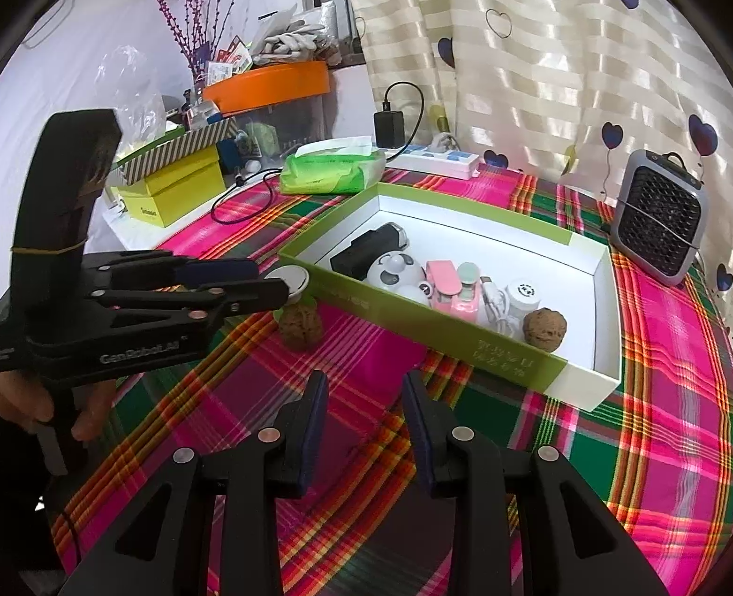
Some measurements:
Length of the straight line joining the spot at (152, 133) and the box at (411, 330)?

around 53.2 centimetres

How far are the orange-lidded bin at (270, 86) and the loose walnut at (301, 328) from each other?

around 47.7 centimetres

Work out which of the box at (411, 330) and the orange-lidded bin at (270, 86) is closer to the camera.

the box

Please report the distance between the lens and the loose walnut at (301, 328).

around 17.5 centimetres

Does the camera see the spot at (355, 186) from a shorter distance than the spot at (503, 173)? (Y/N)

Y

